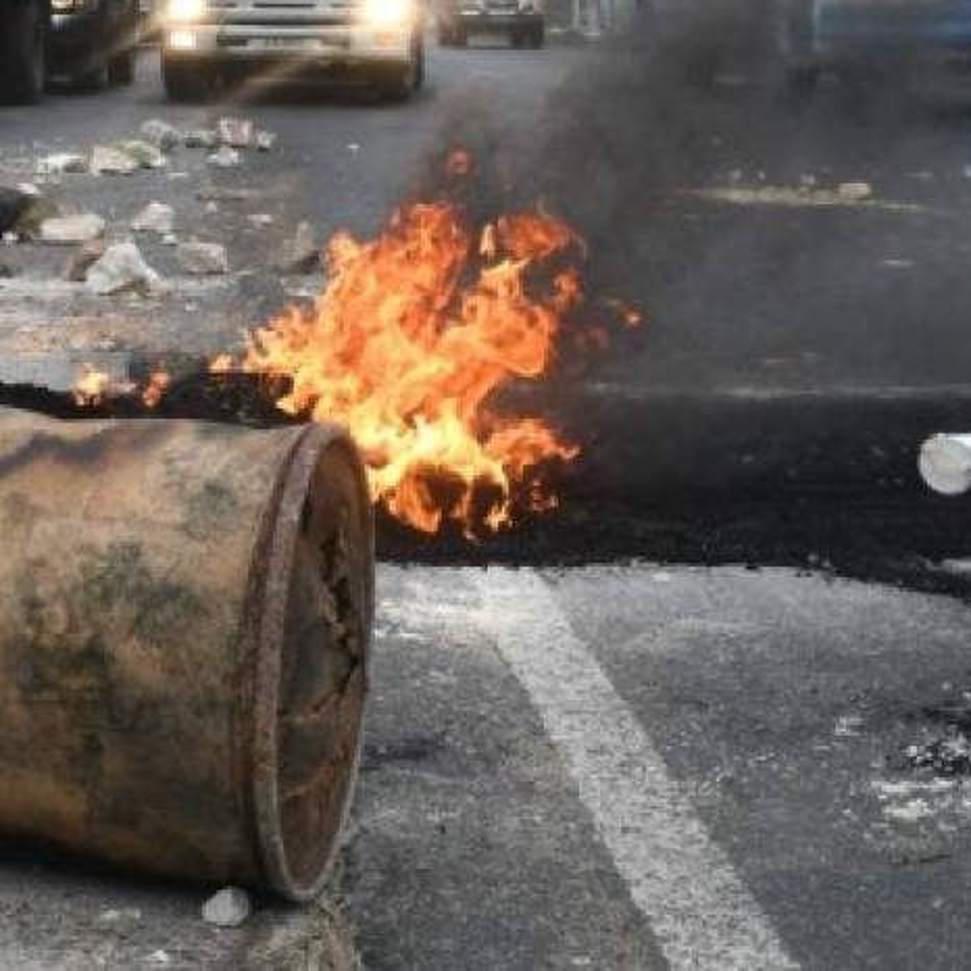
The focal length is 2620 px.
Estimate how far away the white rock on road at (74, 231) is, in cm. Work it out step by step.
Endpoints: (37, 228), (105, 228)
Physical size ≈ 30.4 cm
Apparent size = 105 − 37 = 68 px
Distance from the camera = focal length × physical size / apparent size = 2620 × 30.4 / 68 = 1171.3 cm
